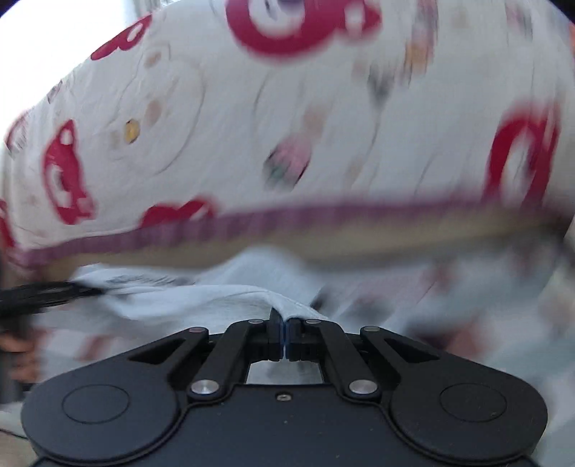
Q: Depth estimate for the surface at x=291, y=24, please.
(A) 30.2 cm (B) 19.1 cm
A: A
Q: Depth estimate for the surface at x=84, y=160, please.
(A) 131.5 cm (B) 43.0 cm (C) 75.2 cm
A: B
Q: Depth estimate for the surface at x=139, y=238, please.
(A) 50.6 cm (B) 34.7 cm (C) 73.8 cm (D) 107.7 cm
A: A
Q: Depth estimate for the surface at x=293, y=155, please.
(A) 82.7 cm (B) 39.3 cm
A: B
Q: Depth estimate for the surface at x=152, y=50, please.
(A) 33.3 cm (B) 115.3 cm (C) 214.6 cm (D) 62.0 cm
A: A
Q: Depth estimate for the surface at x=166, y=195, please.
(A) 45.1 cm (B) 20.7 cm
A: A
